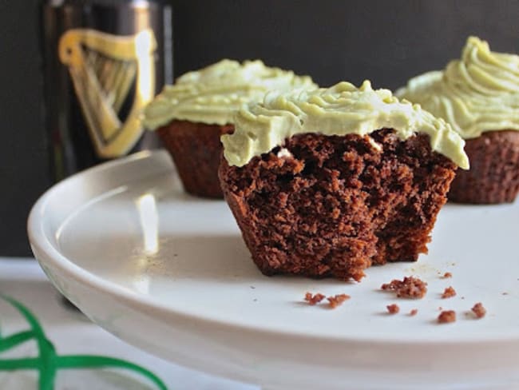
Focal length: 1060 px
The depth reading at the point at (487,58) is 14.9 inches.
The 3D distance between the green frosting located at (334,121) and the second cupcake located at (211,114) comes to 3.7 inches.
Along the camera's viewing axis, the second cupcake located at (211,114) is 14.9 inches out.
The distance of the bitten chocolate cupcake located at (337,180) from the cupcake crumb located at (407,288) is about 1.4 inches.
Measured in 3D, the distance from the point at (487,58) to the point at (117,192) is 5.7 inches.
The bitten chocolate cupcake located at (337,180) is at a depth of 11.7 inches.
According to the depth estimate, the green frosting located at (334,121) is 11.5 inches from the camera.
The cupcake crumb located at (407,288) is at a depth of 11.2 inches.
